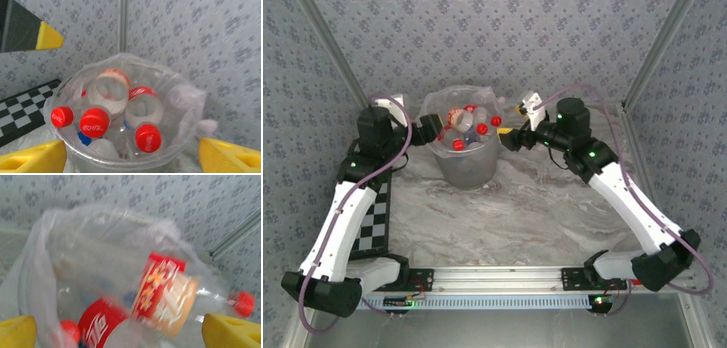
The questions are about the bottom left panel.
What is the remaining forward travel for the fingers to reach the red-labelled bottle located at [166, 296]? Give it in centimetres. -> 6.5 cm
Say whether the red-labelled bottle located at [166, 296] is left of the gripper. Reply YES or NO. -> NO
